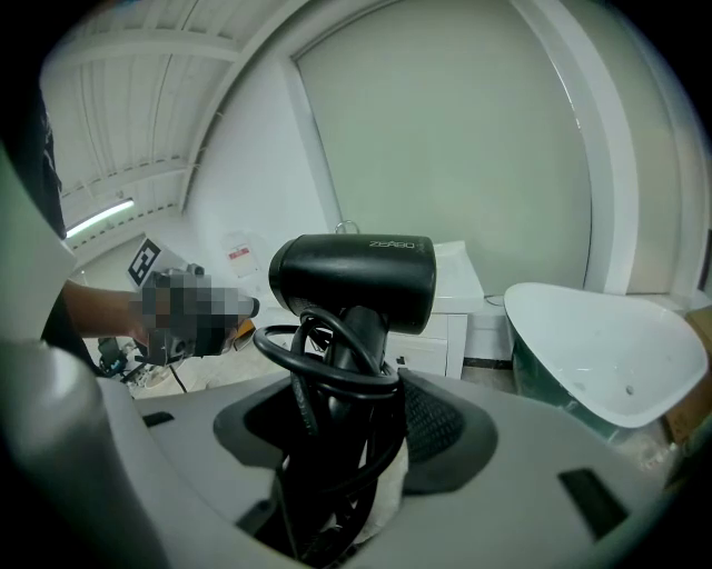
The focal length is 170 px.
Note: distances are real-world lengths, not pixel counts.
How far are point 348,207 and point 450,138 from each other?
703 millimetres

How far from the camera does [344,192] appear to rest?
1.007 meters

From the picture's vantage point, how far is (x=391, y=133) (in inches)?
28.37

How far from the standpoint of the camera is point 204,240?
225.8 cm

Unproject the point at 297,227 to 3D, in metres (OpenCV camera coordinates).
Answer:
(-0.423, -0.408, 1.125)

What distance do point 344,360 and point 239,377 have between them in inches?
73.87

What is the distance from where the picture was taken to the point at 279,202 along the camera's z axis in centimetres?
110.3

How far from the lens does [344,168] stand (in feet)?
3.050

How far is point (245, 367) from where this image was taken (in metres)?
1.435

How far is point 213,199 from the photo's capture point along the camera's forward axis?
160.3 centimetres

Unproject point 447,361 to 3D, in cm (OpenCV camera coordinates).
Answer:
(28.0, 23.9, 45.5)

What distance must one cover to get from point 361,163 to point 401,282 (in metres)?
1.053

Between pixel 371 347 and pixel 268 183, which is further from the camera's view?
pixel 268 183

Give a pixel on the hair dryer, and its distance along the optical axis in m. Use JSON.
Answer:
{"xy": [352, 279], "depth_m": 0.108}

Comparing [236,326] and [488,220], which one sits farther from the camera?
[488,220]

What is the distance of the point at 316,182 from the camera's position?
919mm

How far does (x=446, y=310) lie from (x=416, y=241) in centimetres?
35.3

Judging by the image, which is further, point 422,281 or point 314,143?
point 314,143
